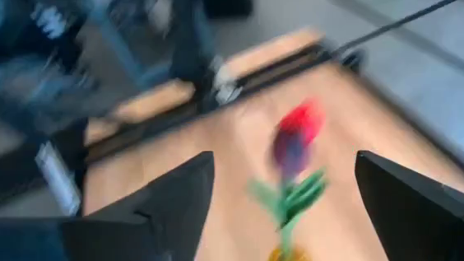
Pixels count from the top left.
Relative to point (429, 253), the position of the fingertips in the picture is higher.
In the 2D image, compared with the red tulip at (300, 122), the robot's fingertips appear lower.
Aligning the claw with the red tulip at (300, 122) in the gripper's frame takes 25 mm to the right and 28 mm down.
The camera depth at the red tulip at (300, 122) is 229 mm.
